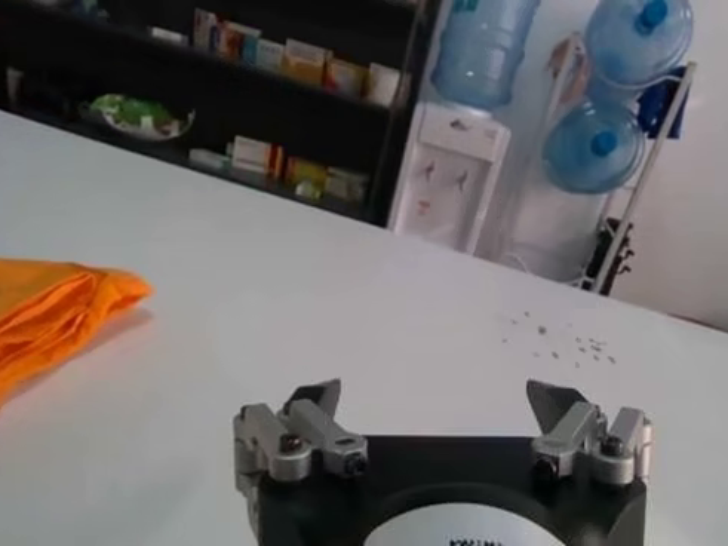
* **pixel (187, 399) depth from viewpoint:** 30 cm.
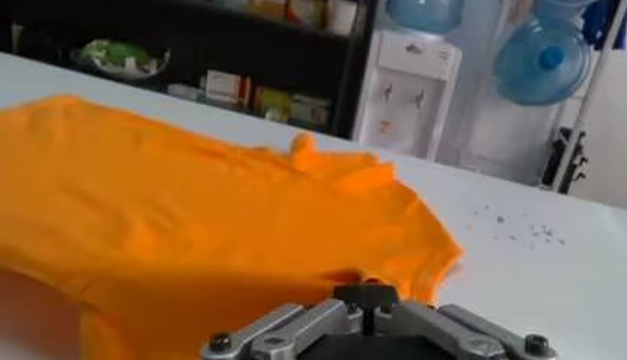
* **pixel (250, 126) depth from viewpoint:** 72 cm.
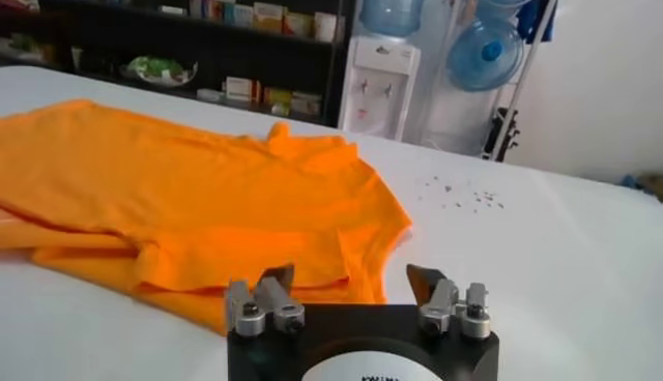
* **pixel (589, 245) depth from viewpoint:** 40 cm.
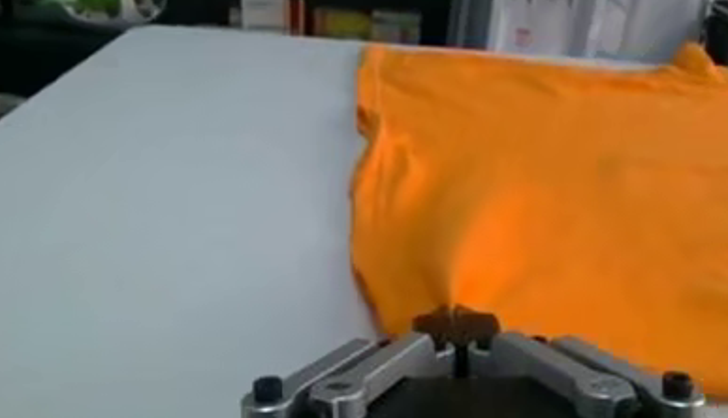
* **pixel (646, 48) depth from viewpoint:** 189 cm.
